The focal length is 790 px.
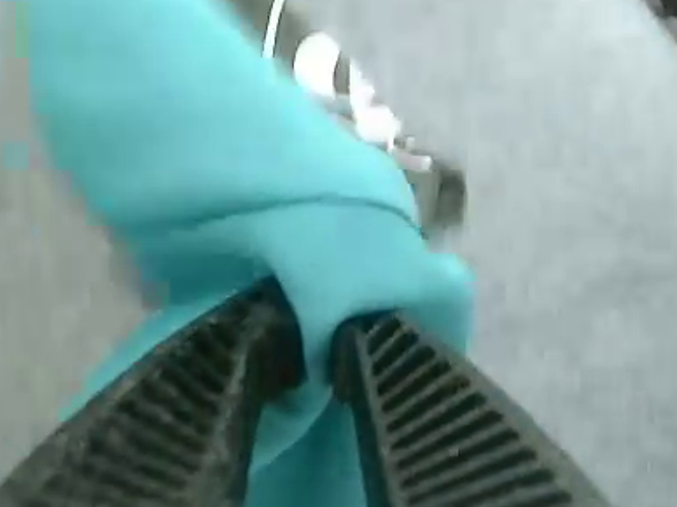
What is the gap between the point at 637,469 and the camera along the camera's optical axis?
0.369m

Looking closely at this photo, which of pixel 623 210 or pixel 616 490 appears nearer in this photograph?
pixel 616 490

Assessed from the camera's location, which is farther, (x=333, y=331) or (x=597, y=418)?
(x=597, y=418)

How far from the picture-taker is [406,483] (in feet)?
0.307

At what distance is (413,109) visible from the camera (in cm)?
43.7

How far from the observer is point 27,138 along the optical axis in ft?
1.246

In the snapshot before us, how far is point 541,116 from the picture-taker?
1.490ft

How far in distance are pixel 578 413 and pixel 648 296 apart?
0.266ft

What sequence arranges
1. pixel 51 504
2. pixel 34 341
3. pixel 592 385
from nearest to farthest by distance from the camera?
pixel 51 504
pixel 34 341
pixel 592 385

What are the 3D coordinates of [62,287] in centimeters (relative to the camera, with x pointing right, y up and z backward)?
(-12.0, -1.4, -35.1)

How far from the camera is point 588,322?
0.399 meters

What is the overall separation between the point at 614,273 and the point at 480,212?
3.03 inches

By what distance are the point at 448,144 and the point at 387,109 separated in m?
0.039

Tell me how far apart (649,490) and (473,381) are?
0.301 metres

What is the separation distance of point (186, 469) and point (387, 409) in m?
0.027

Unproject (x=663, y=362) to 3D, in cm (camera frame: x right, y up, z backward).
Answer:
(16.2, -5.4, -39.8)

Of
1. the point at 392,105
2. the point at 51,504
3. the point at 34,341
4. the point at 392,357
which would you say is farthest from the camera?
the point at 392,105

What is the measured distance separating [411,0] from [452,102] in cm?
7.7

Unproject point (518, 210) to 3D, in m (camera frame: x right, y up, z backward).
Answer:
(0.096, 0.023, -0.420)

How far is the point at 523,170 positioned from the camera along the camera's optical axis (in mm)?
433

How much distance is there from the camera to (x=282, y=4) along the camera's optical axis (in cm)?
44.1

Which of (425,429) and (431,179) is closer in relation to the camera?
(425,429)

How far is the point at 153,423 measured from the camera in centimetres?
9.9
